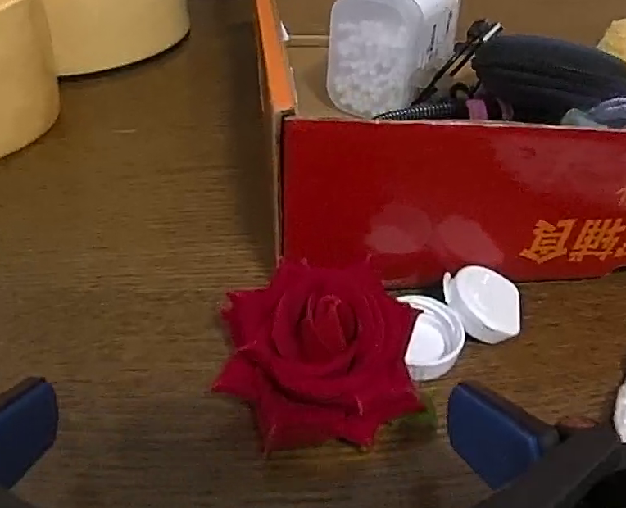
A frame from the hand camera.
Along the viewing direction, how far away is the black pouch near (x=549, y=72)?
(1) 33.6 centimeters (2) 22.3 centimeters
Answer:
2
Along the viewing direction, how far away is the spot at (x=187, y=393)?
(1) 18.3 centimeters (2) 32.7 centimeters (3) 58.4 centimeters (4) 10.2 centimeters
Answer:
1
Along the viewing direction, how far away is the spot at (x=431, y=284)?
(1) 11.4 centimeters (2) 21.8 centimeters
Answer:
2
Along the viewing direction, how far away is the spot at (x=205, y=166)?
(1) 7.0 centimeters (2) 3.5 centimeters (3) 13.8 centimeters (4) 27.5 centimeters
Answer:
4
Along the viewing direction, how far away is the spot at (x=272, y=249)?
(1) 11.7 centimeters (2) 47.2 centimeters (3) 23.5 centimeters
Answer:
3
